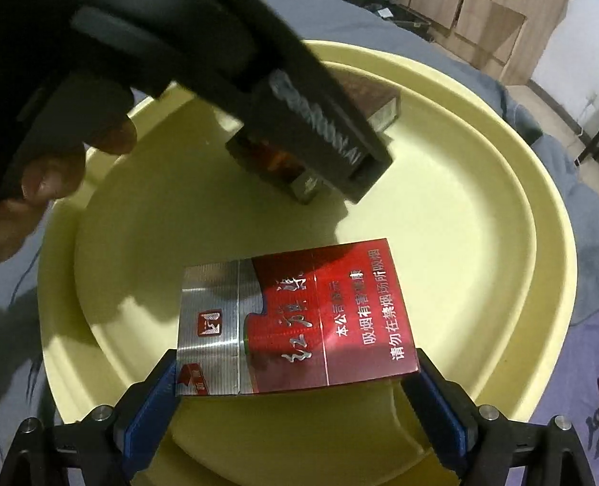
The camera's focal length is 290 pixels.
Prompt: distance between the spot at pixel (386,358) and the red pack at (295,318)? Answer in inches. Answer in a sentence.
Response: Going straight from the spot at pixel (386,358) to the red pack at (295,318) covers 1.4in.

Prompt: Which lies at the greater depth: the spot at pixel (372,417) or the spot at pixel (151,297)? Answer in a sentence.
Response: Between the spot at pixel (372,417) and the spot at pixel (151,297), the object deeper in the scene is the spot at pixel (151,297).

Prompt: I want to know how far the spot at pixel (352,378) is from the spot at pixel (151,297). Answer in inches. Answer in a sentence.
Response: Measured point to point, the spot at pixel (352,378) and the spot at pixel (151,297) are 4.2in apart.

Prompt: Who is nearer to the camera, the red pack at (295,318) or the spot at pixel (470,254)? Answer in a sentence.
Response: Out of the red pack at (295,318) and the spot at pixel (470,254), closest to the camera is the red pack at (295,318).

